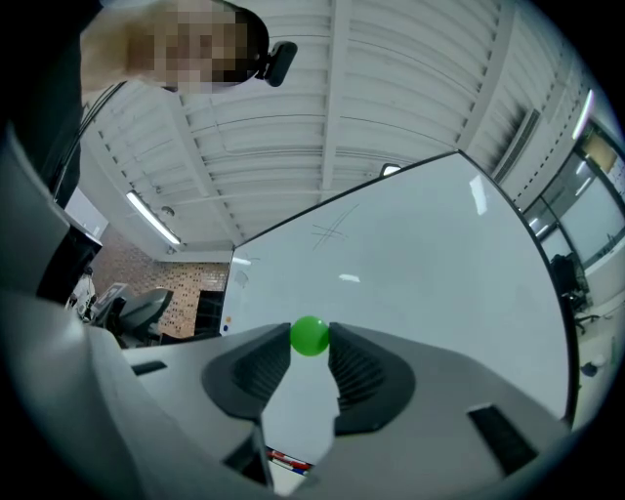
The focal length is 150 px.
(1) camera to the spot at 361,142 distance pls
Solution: Approximately 134.6 cm.
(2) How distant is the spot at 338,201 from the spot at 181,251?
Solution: Approximately 364.5 cm.
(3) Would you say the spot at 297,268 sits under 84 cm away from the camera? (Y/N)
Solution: Y.
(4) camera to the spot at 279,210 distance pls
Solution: Approximately 215.3 cm.
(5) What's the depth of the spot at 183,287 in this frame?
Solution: Approximately 223.9 cm.
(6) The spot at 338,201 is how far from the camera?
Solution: Approximately 55.2 cm.
